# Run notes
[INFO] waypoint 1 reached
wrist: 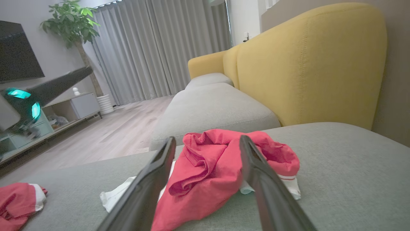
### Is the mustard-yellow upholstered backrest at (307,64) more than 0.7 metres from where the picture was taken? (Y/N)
N

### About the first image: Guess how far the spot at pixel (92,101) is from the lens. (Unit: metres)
~2.64 metres

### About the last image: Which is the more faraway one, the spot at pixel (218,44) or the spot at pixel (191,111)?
the spot at pixel (218,44)

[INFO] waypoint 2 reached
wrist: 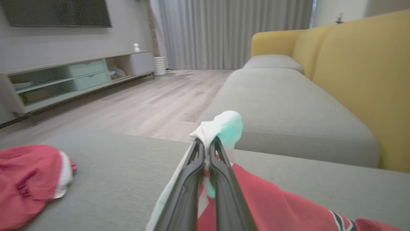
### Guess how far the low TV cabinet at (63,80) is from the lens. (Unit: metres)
~1.64 metres

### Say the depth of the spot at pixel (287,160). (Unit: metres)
~0.31 metres

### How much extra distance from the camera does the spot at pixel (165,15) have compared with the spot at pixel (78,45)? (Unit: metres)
~1.40 metres

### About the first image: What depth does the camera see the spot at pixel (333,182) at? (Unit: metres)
~0.23 metres

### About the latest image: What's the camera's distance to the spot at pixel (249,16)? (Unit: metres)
~2.90 metres

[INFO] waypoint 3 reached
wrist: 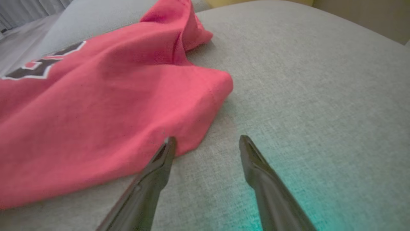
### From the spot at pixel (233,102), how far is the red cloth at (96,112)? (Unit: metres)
~0.10 metres

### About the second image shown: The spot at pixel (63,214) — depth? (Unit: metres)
~0.22 metres

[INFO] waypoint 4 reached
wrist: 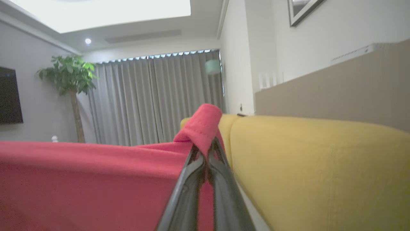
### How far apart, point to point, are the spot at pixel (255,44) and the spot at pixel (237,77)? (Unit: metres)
~0.59 metres

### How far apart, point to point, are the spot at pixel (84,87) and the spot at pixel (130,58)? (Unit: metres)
~1.16 metres

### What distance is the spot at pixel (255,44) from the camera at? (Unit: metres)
~1.55 metres

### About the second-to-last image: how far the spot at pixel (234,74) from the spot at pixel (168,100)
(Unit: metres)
~0.07 metres

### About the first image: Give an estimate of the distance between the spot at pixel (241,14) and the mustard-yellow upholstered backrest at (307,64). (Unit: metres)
~2.16 metres

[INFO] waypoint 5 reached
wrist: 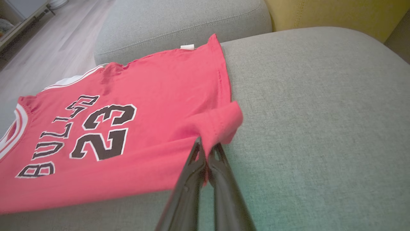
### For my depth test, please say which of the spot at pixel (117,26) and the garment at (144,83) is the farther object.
the spot at pixel (117,26)

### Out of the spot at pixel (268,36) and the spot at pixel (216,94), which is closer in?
the spot at pixel (216,94)

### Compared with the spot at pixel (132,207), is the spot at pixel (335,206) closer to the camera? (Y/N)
Y

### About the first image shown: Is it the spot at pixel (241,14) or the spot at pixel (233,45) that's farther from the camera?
the spot at pixel (233,45)

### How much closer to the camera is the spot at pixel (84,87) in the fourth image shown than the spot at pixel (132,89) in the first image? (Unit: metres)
1.03 metres

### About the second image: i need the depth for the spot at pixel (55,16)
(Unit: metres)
~1.61 metres

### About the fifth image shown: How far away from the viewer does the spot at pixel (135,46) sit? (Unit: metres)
~0.44 metres

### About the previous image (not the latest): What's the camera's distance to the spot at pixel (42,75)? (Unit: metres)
~2.34 metres

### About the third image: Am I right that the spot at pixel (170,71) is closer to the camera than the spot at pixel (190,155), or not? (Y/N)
N

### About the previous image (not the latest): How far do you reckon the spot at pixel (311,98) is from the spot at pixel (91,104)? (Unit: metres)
~4.03 metres

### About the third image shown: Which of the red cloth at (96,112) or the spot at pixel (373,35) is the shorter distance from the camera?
the red cloth at (96,112)

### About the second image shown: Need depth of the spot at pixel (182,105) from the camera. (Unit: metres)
~1.67 metres

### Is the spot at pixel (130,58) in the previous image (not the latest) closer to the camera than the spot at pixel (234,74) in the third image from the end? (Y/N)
N

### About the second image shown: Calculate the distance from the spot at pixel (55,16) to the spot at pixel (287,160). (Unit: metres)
~2.56 metres

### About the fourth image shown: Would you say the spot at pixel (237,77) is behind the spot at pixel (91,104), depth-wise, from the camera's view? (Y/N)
N

